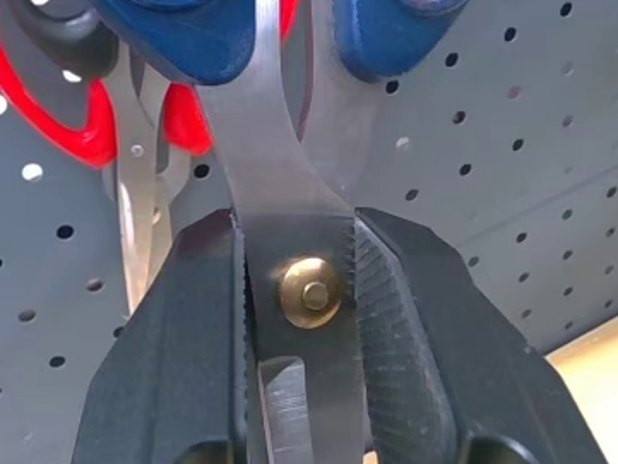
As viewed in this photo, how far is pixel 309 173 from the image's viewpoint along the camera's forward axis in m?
0.10

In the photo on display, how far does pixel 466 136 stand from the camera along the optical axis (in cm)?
25.9

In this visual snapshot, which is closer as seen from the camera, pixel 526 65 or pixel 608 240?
pixel 526 65

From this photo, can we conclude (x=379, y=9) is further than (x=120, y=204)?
No

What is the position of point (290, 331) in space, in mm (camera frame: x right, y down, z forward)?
(-3, 14, 101)

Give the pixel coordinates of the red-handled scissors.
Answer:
(23, 81)

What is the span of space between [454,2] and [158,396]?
0.07 m

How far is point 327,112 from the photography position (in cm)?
9.5

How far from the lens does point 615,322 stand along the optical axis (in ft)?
1.21

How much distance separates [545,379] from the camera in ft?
0.24

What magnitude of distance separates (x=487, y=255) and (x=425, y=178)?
0.06 metres

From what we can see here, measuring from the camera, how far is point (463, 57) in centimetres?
23.8

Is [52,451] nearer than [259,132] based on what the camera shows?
No

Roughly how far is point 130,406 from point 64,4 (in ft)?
0.41

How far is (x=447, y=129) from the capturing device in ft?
0.83

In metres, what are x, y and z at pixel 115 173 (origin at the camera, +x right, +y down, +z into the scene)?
(-0.057, -0.017, 0.193)

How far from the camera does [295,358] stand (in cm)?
10.2
